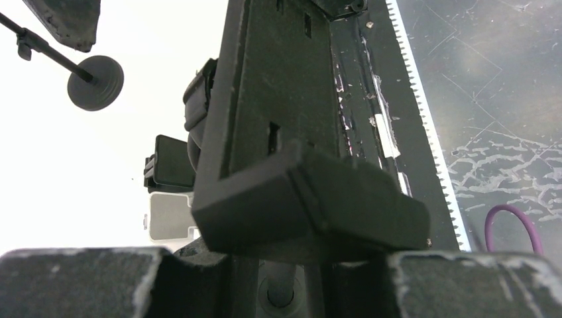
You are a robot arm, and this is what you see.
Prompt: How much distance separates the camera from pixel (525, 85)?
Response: 40.7 centimeters.

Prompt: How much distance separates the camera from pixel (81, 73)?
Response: 51.8 centimeters.

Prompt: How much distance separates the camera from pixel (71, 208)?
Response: 50.2 centimeters.

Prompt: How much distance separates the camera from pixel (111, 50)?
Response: 57.0 centimeters.

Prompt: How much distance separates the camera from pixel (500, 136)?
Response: 39.8 centimeters.

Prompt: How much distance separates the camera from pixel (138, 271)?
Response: 3.2 centimeters.

